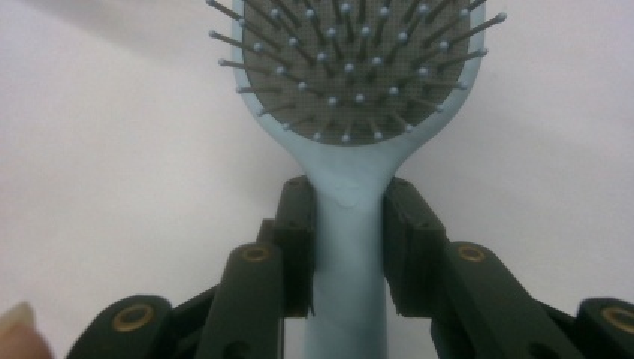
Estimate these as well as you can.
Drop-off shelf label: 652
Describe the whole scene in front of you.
My dark gripper jaws are on either side of the handle of a pale blue hairbrush, whose bristles face the camera. The background is a plain, whitish surface, and what looks like a fingertip shows at the lower left edge.
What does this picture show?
It shows a light blue hairbrush with its handle between two dark gripper jaws, against a plain pale background.
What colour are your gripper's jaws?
Black or dark grey.
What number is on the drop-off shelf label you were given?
The drop-off shelf label is 652.
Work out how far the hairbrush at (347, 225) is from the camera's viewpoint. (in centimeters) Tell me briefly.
Seen from the camera, the hairbrush at (347, 225) lies at a depth of 8.5 centimeters.
